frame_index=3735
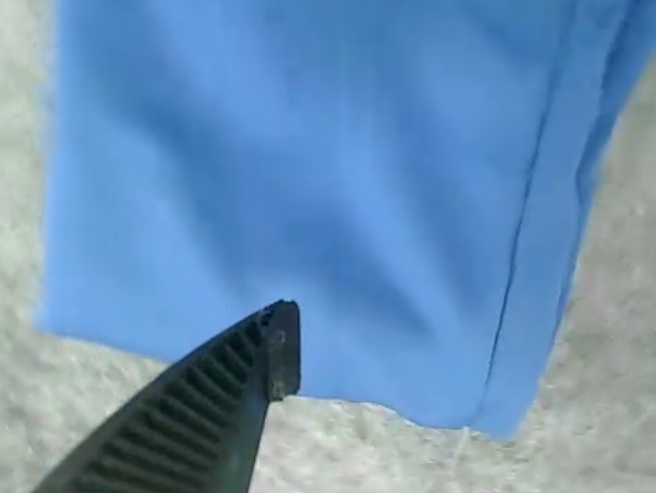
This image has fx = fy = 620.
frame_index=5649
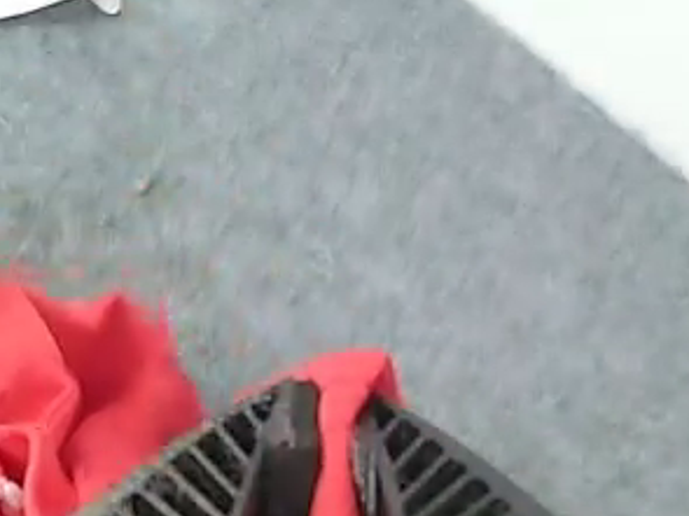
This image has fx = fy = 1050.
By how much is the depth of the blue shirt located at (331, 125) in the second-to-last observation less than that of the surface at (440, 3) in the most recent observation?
348 mm

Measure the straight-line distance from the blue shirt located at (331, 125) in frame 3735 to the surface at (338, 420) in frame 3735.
around 108 mm

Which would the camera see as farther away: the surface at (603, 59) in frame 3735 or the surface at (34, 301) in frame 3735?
the surface at (34, 301) in frame 3735

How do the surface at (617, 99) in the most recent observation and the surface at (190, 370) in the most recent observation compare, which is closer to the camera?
the surface at (190, 370) in the most recent observation

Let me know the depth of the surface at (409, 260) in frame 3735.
around 198 mm

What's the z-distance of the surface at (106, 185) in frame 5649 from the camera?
around 437 mm

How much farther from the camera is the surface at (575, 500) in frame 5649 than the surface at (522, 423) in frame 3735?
206 mm

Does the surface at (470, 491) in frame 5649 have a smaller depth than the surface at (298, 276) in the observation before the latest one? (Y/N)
Y

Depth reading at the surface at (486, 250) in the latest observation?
around 470 mm

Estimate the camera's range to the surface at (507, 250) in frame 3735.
around 194 mm

